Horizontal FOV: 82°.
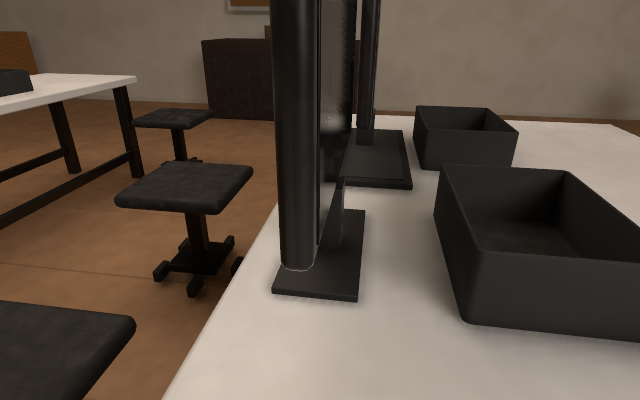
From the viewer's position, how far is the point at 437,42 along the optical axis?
4.71 metres

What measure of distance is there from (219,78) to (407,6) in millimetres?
2469

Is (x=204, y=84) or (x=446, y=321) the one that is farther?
(x=204, y=84)

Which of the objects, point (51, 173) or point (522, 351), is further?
point (51, 173)

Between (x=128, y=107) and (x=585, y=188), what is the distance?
9.171 ft

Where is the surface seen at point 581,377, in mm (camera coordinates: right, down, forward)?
(280, 190, 398)

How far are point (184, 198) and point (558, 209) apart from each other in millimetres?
1196

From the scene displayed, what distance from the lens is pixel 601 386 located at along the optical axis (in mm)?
389

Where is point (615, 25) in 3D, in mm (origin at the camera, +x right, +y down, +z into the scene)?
(3464, -2045, 4359)

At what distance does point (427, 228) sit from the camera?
68.7cm

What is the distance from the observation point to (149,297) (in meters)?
1.62

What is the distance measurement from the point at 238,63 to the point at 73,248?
117.70 inches

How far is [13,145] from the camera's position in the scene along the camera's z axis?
3578 millimetres

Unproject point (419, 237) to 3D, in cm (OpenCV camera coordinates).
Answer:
(17.6, 6.6, 65.8)

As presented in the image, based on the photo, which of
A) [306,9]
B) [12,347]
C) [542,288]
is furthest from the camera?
[12,347]

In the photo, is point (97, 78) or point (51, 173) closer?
point (97, 78)

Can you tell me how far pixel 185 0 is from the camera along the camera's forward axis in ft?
16.23

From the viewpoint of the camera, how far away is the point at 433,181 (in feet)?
2.93

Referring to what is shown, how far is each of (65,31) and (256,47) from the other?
3253 mm

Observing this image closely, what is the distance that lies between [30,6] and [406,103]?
5492 millimetres

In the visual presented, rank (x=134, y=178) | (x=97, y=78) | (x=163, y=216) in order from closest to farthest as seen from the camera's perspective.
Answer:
(x=163, y=216) → (x=97, y=78) → (x=134, y=178)

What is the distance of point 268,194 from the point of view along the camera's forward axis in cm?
259.9

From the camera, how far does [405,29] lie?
4703mm
